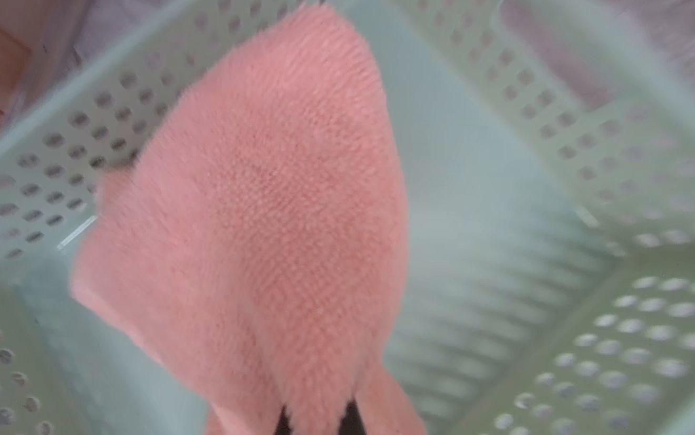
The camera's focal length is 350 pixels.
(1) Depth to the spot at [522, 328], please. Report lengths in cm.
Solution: Estimated at 21.9 cm.
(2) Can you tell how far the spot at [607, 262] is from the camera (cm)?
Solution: I'd say 22.6 cm.
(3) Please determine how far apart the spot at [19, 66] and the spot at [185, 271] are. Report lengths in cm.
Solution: Just about 28.9 cm.
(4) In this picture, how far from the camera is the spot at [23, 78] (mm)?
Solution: 265 mm from the camera.
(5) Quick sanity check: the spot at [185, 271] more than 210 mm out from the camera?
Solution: No.
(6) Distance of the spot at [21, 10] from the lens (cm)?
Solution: About 25.2 cm from the camera.
